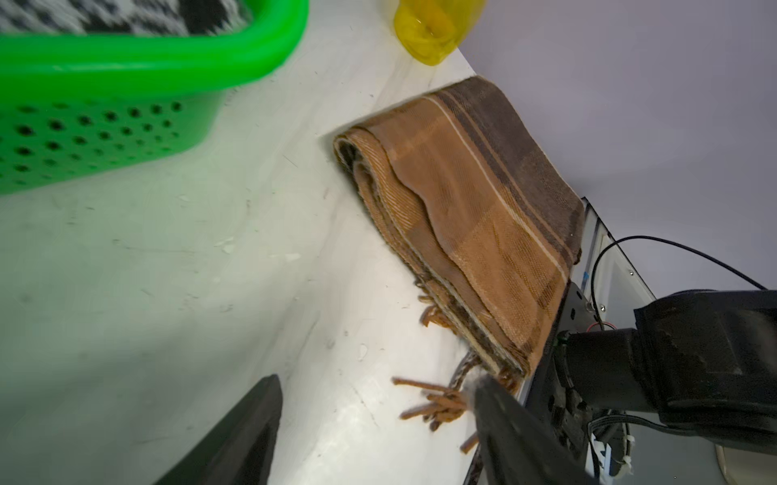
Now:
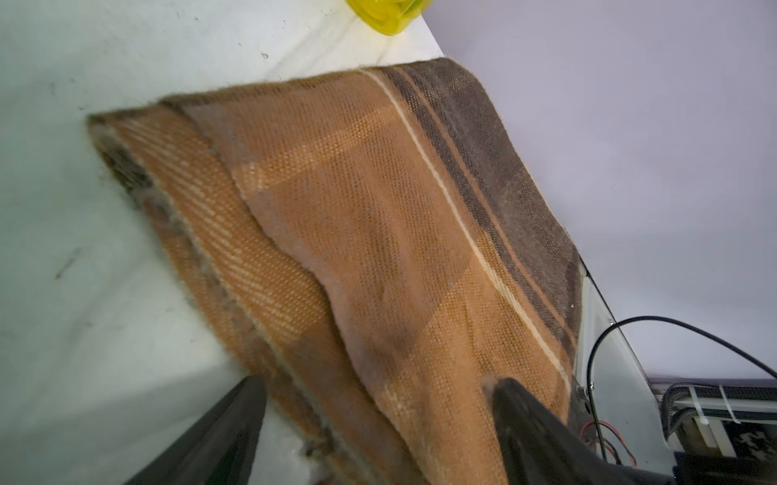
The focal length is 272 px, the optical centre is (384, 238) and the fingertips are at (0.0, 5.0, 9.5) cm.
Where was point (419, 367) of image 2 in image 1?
[469, 248]
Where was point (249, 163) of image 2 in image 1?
[391, 148]
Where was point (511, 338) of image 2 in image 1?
[523, 246]
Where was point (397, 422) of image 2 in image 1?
[459, 264]
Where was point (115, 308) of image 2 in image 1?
[341, 212]
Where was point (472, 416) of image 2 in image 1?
[498, 277]
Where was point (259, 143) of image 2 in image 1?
[393, 140]
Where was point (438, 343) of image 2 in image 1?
[478, 240]
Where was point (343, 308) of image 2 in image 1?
[431, 216]
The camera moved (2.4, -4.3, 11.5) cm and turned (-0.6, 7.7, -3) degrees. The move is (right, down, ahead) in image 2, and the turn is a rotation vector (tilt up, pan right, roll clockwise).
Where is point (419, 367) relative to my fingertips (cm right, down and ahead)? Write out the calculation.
Match in image 1: (469, 248)
Lens distortion: small
Without the rotation = (469, 248) rotated by (0.6, -7.7, 3) degrees = (430, 248)
Parallax in y = 248 - 367 = -119 px
Pixels from centre = 248 - 238 = 10 px
Depth = (focal length * move down - pixels from centre * move ahead) / parallax = (272 * (-4.3) - 10 * 11.5) / (-119) = (-1169.6 - 115) / (-119) = -1284.6 / (-119) = 10.8 cm
Right of the camera: about 1.4 cm
Down from the camera: about 4.8 cm
Offset = (right, down, depth) - fingertips = (1.4, 4.8, 10.8) - (0.0, 5.0, 9.5) = (1.4, -0.2, 1.3) cm
Between the fingers? maybe
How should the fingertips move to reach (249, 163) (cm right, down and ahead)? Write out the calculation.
Match in image 1: (391, 148)
Lens distortion: small
Without the rotation = (391, 148) rotated by (0.6, -7.7, 3) degrees = (359, 144)
Parallax in x = 359 - 249 = 110 px
Pixels from centre = 359 - 384 = -25 px
Depth = (focal length * move right - pixels from centre * move ahead) / parallax = (272 * 2.4 - (-25) * 11.5) / 110 = (652.8 - (-287.5)) / 110 = 940.3 / 110 = 8.5 cm
Right of the camera: about -4.2 cm
Down from the camera: about -2.2 cm
Offset = (right, down, depth) - fingertips = (-4.2, -2.2, 8.5) - (0.0, 5.0, 9.5) = (-4.2, -7.2, -1.0) cm
Between the fingers? no
